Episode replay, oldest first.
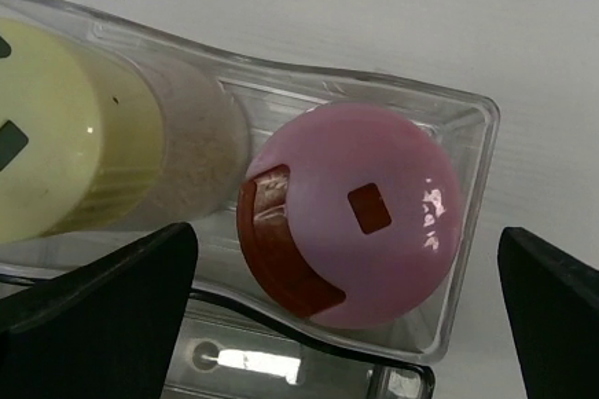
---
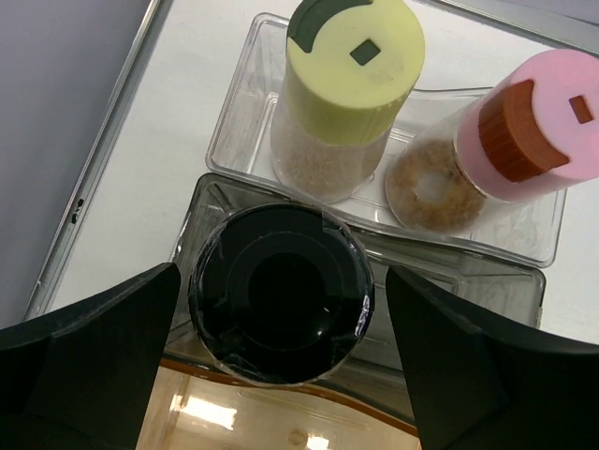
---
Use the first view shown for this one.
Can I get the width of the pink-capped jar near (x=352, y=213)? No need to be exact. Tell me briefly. The pink-capped jar near (x=352, y=213): about 0.05 m.
